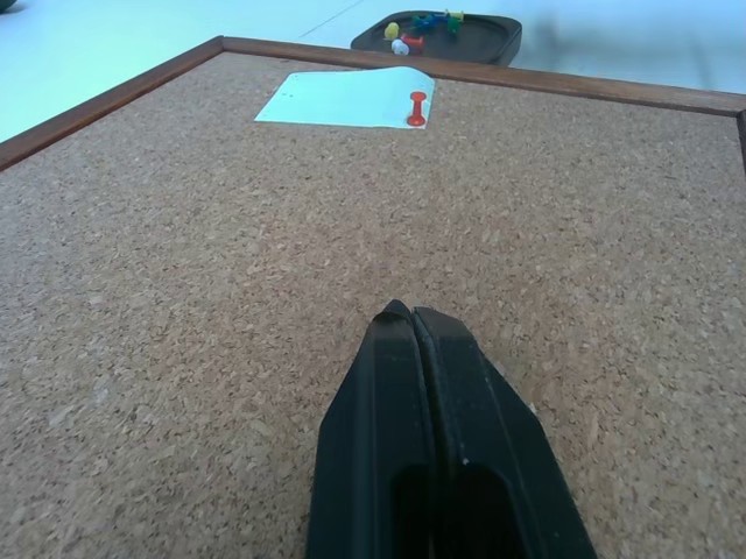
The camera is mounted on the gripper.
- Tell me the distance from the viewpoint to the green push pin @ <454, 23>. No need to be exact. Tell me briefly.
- The depth of the green push pin @ <454, 23> is 28 centimeters.
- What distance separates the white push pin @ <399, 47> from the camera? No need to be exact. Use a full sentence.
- The white push pin @ <399, 47> has a depth from the camera of 25 centimeters.
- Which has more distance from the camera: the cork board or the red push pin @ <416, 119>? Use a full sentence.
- For the red push pin @ <416, 119> versus the cork board, the deeper object is the red push pin.
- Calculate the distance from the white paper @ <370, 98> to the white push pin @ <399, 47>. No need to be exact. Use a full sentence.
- A straight line from the white paper @ <370, 98> to the white push pin @ <399, 47> would be 6 centimeters long.
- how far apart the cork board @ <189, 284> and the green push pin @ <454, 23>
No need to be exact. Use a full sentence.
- Measured point to point, the cork board @ <189, 284> and the green push pin @ <454, 23> are 24 centimeters apart.
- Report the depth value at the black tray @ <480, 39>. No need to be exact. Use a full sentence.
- From where the picture was taken, the black tray @ <480, 39> is about 26 centimeters away.
